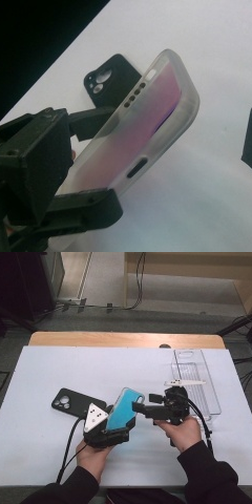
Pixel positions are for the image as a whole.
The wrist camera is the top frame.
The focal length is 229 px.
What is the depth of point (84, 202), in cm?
11.4
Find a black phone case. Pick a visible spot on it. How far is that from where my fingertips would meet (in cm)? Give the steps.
Where the fingertips would meet: pixel (159, 139), depth ≈ 11.2 cm
Black phone case: pixel (110, 79), depth ≈ 33.8 cm
Forward = object depth - fingertip depth = 33.8 - 11.2 = 22.6 cm
Right of the fingertips ≈ -5.4 cm
Down from the fingertips ≈ -7.5 cm
Straight-line distance = √(forward² + right² + down²) = √(22.6² + (-5.4)² + (-7.5)²) = 24.4 cm
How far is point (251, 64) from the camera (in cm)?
24.7
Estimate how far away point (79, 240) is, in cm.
23.2
